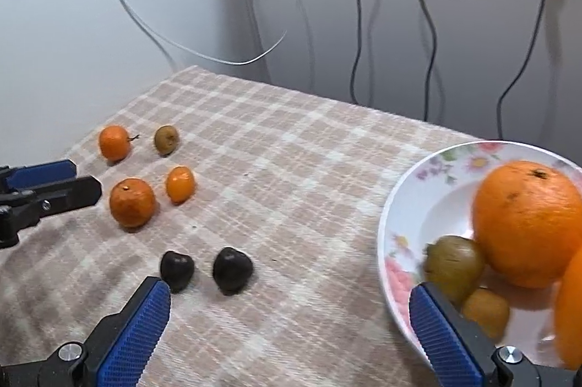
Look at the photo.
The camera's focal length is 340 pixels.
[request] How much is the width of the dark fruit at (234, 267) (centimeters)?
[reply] ~2.3 centimeters
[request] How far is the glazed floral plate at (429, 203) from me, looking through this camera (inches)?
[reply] ~7.6 inches
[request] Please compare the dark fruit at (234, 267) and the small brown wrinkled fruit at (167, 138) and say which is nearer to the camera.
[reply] The dark fruit
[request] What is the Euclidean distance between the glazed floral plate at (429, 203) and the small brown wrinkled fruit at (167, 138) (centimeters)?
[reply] ~23.6 centimeters
